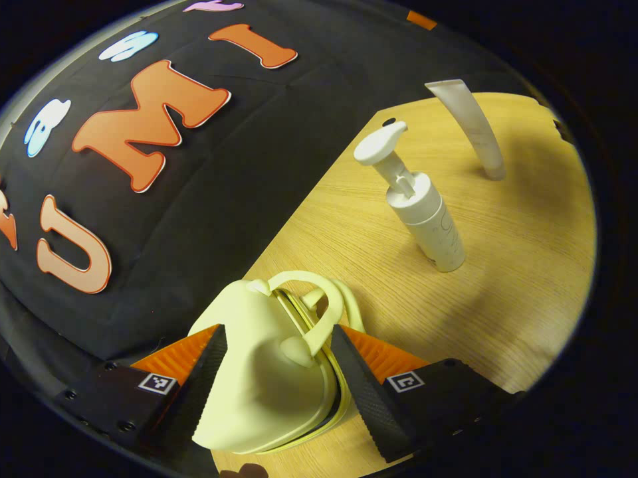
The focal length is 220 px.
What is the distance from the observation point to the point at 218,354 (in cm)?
10.7

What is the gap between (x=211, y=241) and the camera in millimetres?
527

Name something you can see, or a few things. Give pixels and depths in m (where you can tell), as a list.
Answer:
- cream suitcase (258, 372): 0.141 m
- desk (517, 265)
- pump bottle (424, 206): 0.164 m
- tube (470, 126)

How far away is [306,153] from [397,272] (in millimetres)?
458

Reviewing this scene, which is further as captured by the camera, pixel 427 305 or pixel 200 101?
pixel 200 101

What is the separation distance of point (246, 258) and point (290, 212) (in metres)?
0.204

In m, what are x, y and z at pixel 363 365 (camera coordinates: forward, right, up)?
(0.091, 0.027, -0.073)

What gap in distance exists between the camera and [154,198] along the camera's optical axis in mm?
396

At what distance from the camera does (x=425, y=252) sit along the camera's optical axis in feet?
0.724

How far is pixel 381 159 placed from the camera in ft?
0.464

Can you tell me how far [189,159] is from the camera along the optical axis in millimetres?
408

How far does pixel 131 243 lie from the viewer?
38.7 centimetres

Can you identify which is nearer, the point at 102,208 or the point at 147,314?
the point at 102,208

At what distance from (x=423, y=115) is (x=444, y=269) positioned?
429 millimetres

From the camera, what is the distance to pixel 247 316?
0.214 metres

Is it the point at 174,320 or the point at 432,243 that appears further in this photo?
the point at 174,320

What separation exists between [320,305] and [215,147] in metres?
0.459

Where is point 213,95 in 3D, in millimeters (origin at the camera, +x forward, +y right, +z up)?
(368, -236, 418)
